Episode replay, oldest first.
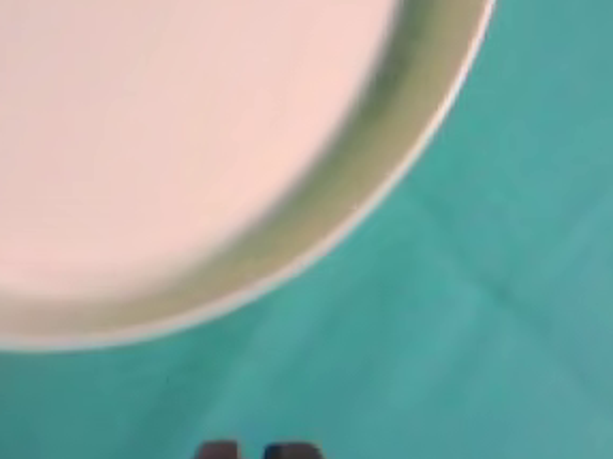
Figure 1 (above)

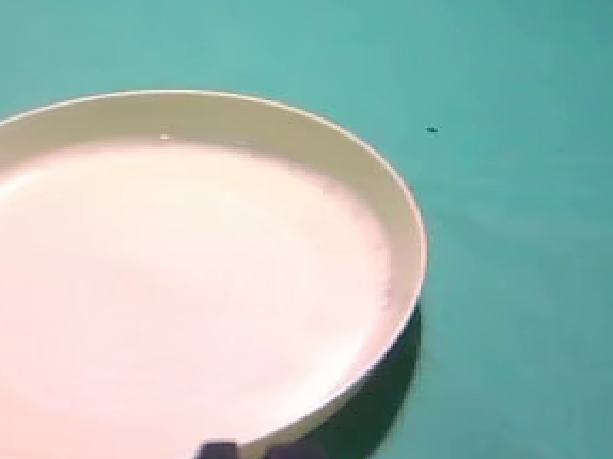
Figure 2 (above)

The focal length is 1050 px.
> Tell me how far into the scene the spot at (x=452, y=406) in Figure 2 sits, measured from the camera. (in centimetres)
Around 31.0 cm
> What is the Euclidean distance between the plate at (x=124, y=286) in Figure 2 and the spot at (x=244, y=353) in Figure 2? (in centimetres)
Around 5.2 cm
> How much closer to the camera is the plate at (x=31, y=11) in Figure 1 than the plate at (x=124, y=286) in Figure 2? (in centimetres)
12.1 cm
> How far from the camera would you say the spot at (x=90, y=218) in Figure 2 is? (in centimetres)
Around 37.7 cm
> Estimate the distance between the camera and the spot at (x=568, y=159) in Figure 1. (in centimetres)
Around 24.6 cm
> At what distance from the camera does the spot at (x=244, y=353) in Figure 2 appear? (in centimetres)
Around 32.4 cm
